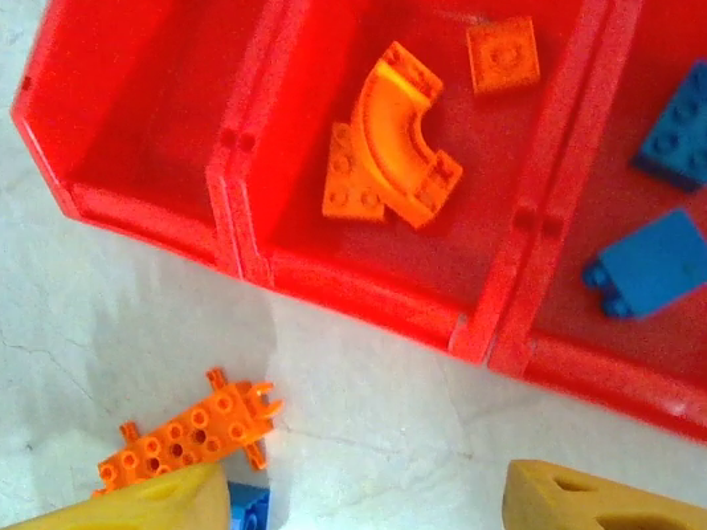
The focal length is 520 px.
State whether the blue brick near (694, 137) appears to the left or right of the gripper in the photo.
right
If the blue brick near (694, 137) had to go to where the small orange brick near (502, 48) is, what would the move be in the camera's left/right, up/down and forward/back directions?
left 74 millimeters, up 53 millimeters and forward 31 millimeters
